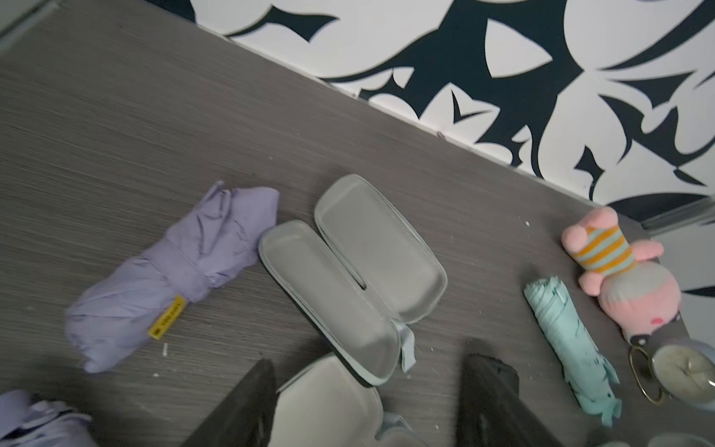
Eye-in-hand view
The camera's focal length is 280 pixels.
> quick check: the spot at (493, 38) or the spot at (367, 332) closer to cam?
The spot at (367, 332) is closest.
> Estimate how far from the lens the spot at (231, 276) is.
Around 26.6 centimetres.
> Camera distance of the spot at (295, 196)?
34.8 centimetres, roughly.
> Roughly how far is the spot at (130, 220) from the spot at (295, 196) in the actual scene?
About 16.1 centimetres apart.
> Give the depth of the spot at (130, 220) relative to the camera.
Maybe 27.4 centimetres.
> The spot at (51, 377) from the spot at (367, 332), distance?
About 24.7 centimetres, straight-line.
